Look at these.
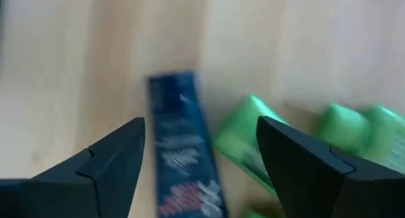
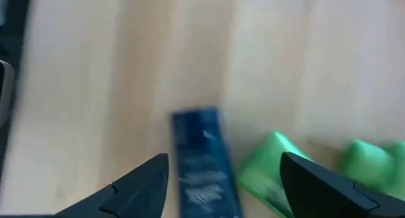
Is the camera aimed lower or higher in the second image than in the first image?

higher

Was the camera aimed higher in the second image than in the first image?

yes

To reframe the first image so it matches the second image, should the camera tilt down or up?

up

